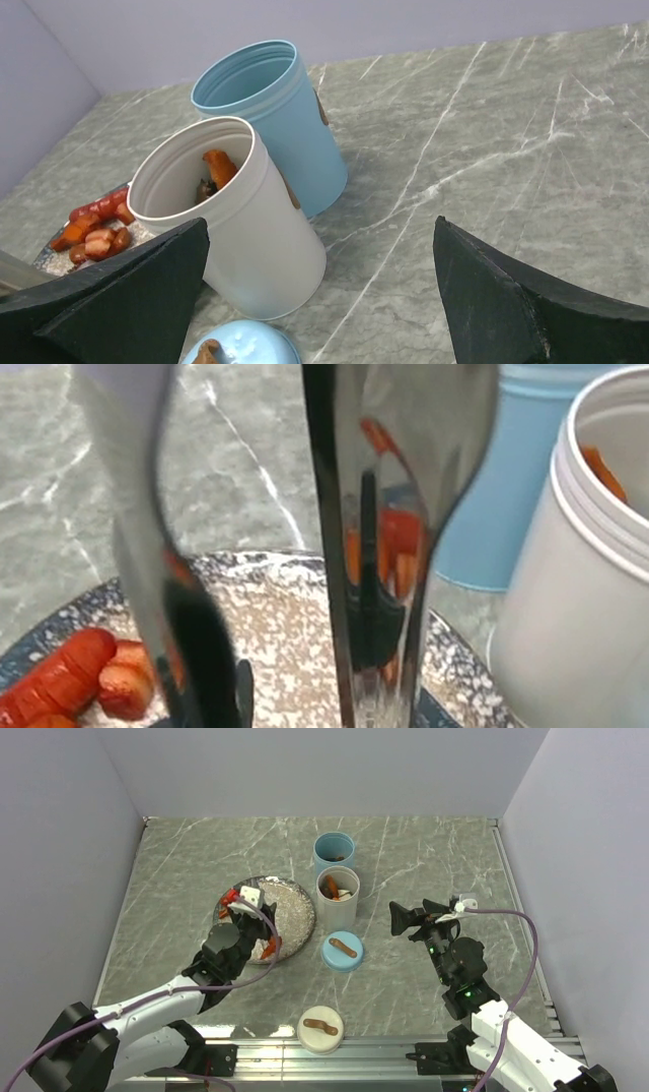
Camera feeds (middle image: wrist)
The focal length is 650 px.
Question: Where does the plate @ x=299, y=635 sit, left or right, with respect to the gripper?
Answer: left

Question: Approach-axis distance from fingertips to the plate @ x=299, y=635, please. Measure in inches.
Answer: 5.0 in

